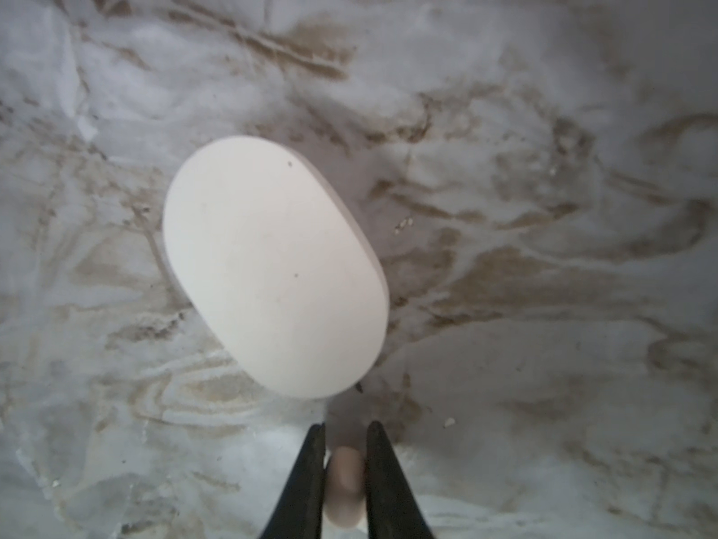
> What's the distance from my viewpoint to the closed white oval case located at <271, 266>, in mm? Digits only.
65
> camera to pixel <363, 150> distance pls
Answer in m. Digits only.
0.083
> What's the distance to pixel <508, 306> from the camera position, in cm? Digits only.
8.7
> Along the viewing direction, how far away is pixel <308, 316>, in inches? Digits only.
2.6
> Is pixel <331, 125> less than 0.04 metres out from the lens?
no
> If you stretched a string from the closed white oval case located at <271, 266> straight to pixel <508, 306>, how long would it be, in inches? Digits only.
2.6
